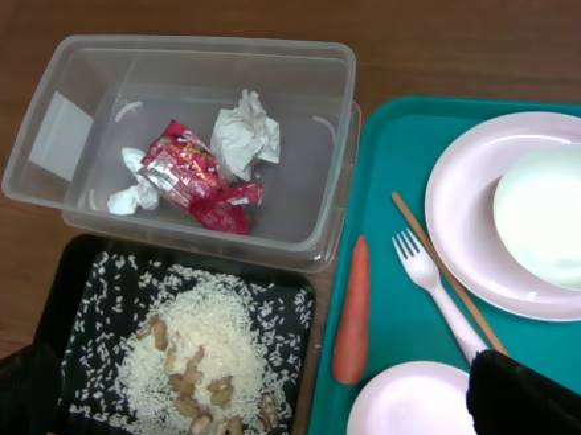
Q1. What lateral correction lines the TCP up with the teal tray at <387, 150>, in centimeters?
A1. right: 12.1cm

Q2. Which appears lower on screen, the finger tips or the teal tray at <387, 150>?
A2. the finger tips

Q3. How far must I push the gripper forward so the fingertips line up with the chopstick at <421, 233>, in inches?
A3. 10.9in

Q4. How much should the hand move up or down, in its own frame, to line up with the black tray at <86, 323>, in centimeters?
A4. down: 23.0cm

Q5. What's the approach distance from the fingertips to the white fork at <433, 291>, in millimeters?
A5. 236mm

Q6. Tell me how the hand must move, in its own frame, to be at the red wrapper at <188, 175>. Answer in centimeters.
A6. left: 7.7cm, down: 8.0cm, forward: 33.1cm

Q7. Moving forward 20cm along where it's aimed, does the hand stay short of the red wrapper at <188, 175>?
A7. yes

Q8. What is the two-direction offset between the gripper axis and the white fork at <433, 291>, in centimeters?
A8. right: 14.5cm, down: 15.1cm

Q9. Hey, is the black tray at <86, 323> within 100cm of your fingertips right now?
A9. yes

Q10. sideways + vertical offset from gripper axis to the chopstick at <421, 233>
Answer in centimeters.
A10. right: 14.2cm, down: 11.5cm

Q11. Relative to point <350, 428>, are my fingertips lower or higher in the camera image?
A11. higher

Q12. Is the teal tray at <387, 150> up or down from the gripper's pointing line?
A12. down

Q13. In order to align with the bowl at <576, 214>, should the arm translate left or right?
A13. right

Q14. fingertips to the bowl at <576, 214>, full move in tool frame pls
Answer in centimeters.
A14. right: 26.8cm, down: 8.9cm, forward: 26.1cm

